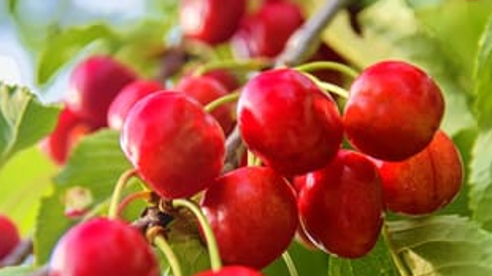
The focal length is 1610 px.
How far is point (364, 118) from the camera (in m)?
0.306
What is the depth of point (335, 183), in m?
0.309
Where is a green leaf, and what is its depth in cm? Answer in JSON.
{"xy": [0, 124], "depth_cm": 38.9}
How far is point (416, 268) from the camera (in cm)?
33.5
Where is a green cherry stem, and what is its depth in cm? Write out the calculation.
Pixel: (205, 230)
Opposite edges: (183, 199), (221, 267)
Size in the image = √((221 − 183)² + (267 − 199)²) = 78 px
True size ≈ 1.4 cm
Distance = focal length × true size ÷ size in the image = 1610 × 1.4 ÷ 78 = 28.9 cm
